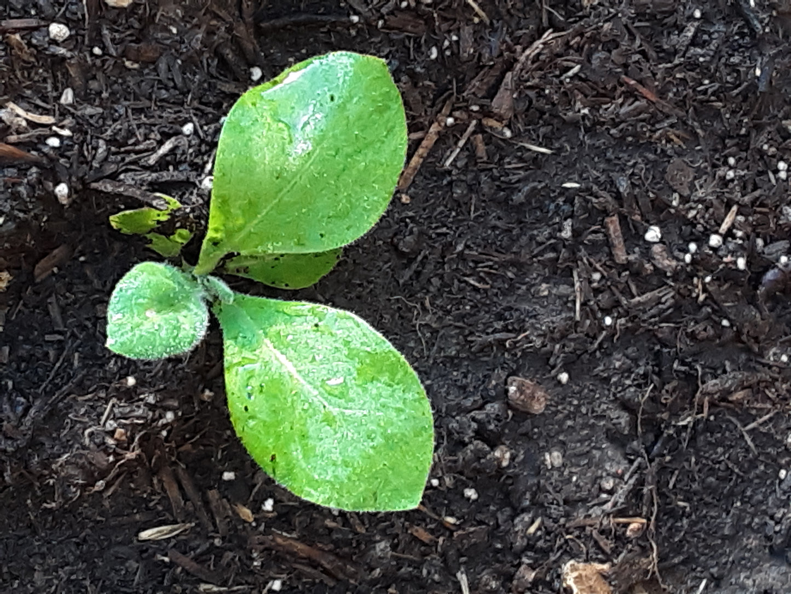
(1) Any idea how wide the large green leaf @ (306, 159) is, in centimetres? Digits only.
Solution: 2.8
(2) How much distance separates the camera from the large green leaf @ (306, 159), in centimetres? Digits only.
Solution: 19.3
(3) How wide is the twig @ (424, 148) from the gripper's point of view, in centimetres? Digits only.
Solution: 0.2
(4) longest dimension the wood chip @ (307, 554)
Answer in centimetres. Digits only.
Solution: 1.9
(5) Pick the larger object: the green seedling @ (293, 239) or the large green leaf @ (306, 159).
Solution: green seedling
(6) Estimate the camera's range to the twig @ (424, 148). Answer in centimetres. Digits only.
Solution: 22.7
